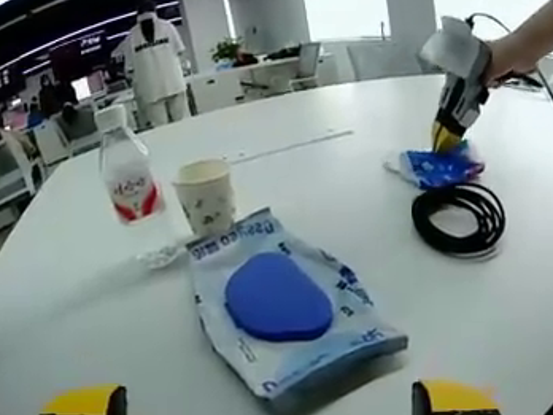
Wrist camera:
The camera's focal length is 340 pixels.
Locate any pack and estimate the distance from the camera (centimeters).
(445, 166), 41 centimeters
Where in the image do you see the coil, and how far from the camera (in centimeters)?
(458, 217), 33 centimeters
The paper cup: how wide (centimeters)? A rough figure will do. Just the number.
6
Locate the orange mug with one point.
not in the image
